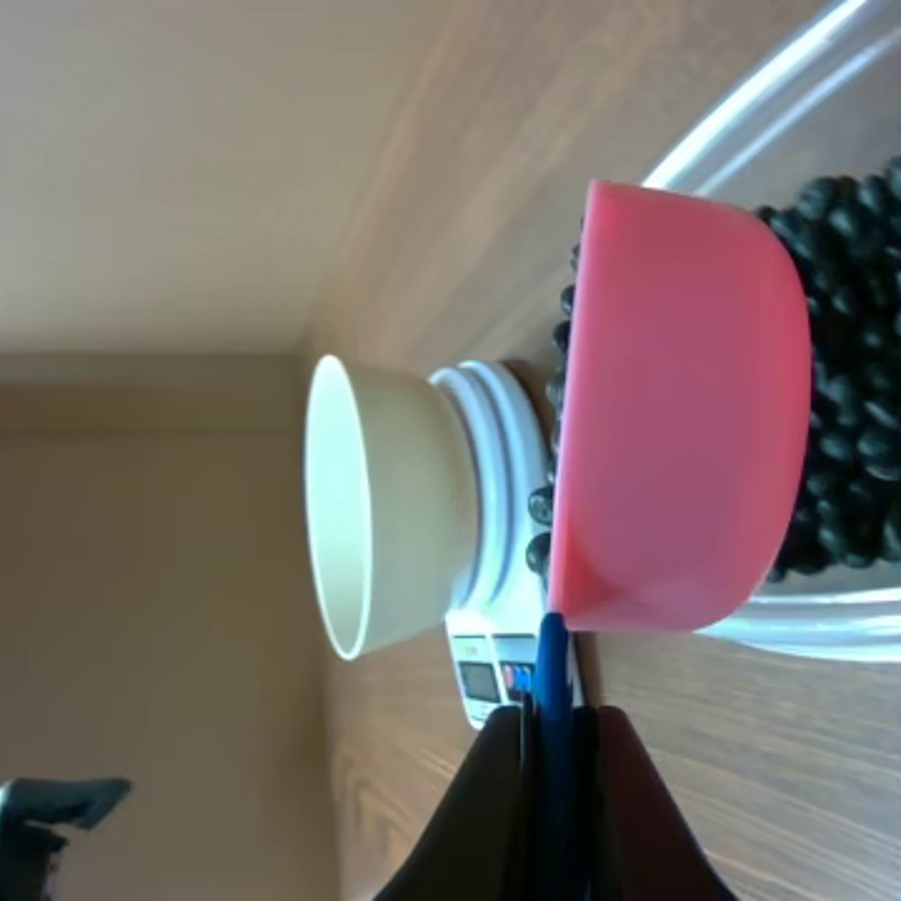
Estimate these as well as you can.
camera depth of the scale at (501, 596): 0.44 meters
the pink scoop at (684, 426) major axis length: 0.06 meters
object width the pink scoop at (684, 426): 0.03 meters
